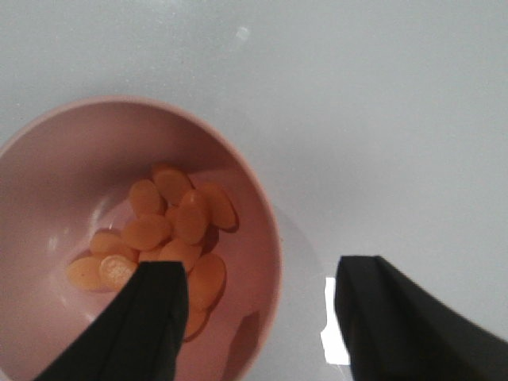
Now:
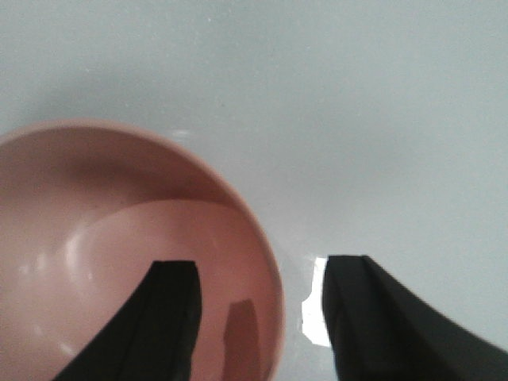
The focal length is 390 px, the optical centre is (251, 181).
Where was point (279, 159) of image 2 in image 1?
[236, 99]
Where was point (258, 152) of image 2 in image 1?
[218, 96]
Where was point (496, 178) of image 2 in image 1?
[423, 81]
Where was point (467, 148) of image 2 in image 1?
[393, 60]
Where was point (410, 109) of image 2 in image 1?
[338, 37]
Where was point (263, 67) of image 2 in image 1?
[211, 26]
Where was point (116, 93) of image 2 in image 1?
[93, 69]
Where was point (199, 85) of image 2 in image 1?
[160, 50]
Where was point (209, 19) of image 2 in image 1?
out of view
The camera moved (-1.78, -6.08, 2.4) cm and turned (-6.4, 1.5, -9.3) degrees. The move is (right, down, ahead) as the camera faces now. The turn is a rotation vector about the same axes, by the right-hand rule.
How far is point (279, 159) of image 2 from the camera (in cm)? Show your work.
Same point in image 1: (236, 99)
Lens distortion: small
Corrected for the turn = (236, 99) rotated by (6.4, -1.5, 9.3) degrees = (243, 50)
Shift in y = 50 - 159 = -109 px
Pixels from centre = 50 - 181 = -131 px
Depth = (focal length * move down - pixels from centre * move ahead) / shift = (390 * (-6.08) - (-131) * 2.4) / (-109) = (-2371.2 - (-314.4)) / (-109) = -2056.8 / (-109) = 18.9 cm
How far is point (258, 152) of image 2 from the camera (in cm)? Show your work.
Same point in image 1: (218, 96)
Lens distortion: small
Corrected for the turn = (218, 96) rotated by (6.4, -1.5, 9.3) degrees = (225, 44)
Shift in y = 44 - 152 = -108 px
Pixels from centre = 44 - 181 = -137 px
Depth = (focal length * move down - pixels from centre * move ahead) / shift = (390 * (-6.08) - (-137) * 2.4) / (-108) = (-2371.2 - (-328.8)) / (-108) = -2042.4 / (-108) = 18.9 cm
